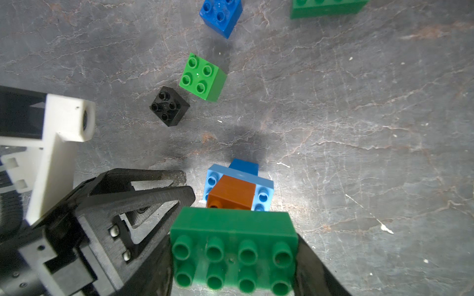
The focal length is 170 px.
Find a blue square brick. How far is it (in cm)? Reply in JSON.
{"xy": [219, 12], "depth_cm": 16.3}
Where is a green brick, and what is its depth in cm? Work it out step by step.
Location: (203, 79)
Edge pixels: (194, 94), (210, 63)
Span in pixels = sqrt((210 - 194)**2 + (94 - 63)**2) = 35 px
Physical span ~ 3.2 cm
Distance from the camera = focal length * physical span / span in pixels = 170 * 3.2 / 35 = 15.5 cm
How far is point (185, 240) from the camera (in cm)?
8.0
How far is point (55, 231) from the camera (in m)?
0.104
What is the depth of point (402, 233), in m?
0.189
